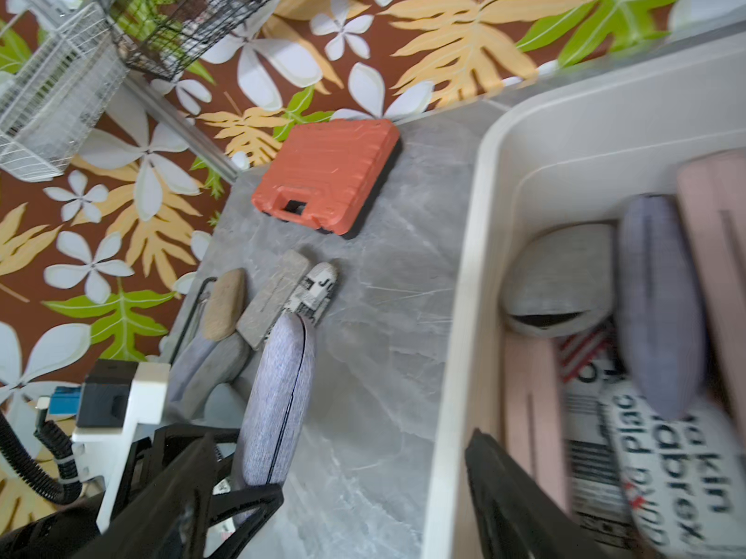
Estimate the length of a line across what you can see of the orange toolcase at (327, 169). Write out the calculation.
Real size ≈ 19.0 cm
Edges: (300, 223), (352, 121)
Size in the image = √((352 - 300)² + (223 - 121)²) = 114 px
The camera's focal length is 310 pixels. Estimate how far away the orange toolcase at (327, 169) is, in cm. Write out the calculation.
Distance from the camera = focal length · real size / size in the image = 310 · 19.0 / 114 = 51.7 cm
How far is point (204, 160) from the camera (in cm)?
84.3
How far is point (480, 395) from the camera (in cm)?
18.5
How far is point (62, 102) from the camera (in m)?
0.48
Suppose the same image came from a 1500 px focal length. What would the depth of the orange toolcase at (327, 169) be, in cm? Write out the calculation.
Distance from the camera = focal length · real size / size in the image = 1500 · 19.0 / 114 = 250.0 cm
